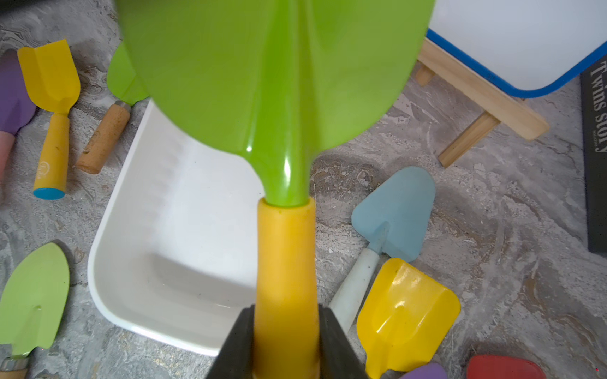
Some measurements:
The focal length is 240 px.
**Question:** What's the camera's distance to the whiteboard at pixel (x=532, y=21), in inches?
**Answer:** 7.0

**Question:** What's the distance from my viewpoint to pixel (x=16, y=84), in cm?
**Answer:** 28.3

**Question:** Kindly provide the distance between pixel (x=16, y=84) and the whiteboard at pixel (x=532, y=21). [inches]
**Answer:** 21.6

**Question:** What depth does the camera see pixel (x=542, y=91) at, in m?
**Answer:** 0.190

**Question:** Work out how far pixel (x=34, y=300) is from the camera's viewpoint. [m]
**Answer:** 0.233

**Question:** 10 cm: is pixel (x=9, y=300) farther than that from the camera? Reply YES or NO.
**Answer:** YES

